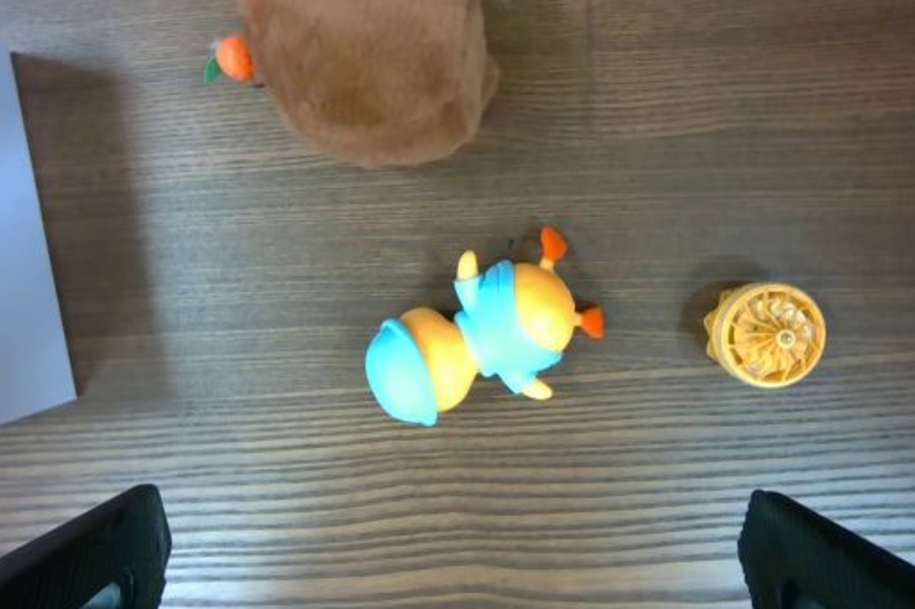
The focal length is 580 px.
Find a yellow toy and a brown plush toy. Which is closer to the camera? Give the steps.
Yellow toy: at (763, 323), depth ≈ 27.6 cm
Brown plush toy: at (378, 72), depth ≈ 21.5 cm
Depths: 21.5 < 27.6
Answer: brown plush toy
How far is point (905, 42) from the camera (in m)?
0.290
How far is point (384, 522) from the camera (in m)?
0.314
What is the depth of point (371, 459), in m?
0.312
